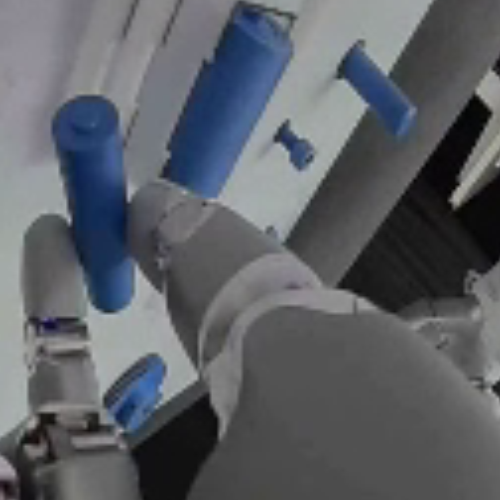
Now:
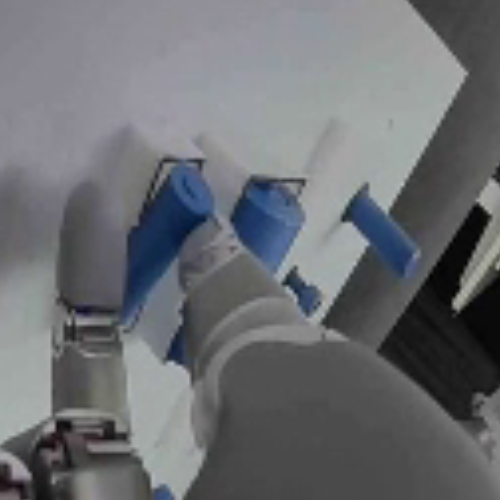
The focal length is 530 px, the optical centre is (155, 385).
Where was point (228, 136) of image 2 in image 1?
out of view
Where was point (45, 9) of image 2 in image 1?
out of view
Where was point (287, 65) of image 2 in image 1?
out of view
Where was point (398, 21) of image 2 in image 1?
out of view
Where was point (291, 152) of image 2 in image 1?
out of view
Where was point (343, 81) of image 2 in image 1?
out of view
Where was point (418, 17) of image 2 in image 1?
out of view
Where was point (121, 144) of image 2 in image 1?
out of view
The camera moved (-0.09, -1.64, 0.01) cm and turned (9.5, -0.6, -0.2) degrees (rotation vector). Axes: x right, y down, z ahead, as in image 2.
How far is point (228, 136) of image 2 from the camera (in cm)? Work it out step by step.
In image 1: out of view, so can't triangulate
Depth by eye ≈ 17.0 cm
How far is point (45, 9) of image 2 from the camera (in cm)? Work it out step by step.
In image 1: out of view, so can't triangulate
Depth by eye ≈ 9.9 cm
